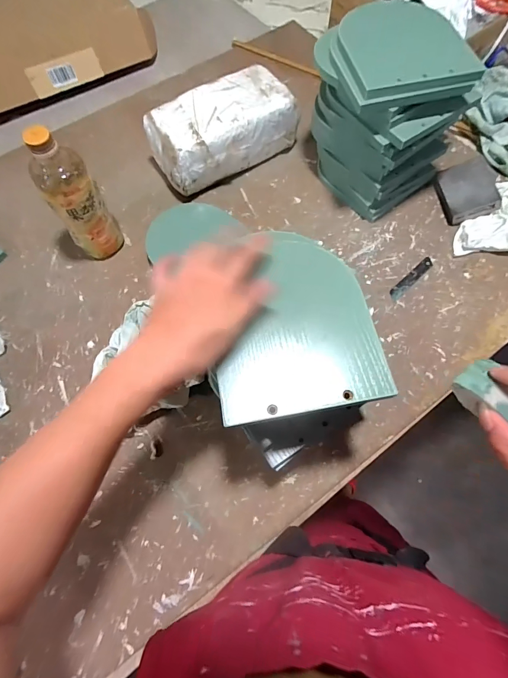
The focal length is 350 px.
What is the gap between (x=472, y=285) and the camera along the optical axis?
545 mm

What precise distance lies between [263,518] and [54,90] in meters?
0.89

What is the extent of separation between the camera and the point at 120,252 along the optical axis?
1.930ft

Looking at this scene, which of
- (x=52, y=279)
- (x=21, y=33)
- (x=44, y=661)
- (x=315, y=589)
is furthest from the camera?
(x=21, y=33)

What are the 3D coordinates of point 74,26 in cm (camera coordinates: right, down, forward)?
(-35.4, -61.7, 68.8)

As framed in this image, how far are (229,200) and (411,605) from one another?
1.977 ft

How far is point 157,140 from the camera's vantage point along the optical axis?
57.2 centimetres

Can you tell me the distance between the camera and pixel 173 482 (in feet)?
1.47

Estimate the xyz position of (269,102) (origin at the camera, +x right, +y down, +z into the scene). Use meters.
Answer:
(0.026, -0.390, 0.573)

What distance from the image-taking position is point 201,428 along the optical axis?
0.47 m

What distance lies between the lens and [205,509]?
0.43 meters

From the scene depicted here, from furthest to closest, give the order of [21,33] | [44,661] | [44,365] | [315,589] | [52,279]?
1. [21,33]
2. [52,279]
3. [44,365]
4. [44,661]
5. [315,589]

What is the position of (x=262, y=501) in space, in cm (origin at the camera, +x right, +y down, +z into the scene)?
(1.1, 20.2, 43.4)

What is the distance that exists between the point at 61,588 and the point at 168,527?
13.6cm

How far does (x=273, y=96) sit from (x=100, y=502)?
0.67 meters

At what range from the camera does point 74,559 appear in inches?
16.49

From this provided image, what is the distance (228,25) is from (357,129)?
1.967 feet

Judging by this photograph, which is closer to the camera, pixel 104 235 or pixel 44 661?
pixel 44 661

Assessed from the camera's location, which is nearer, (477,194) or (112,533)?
(112,533)

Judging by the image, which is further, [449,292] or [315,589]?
[449,292]

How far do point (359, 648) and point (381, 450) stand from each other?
0.975 feet

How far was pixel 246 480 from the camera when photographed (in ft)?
1.45

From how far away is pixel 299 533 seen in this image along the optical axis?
0.39 meters
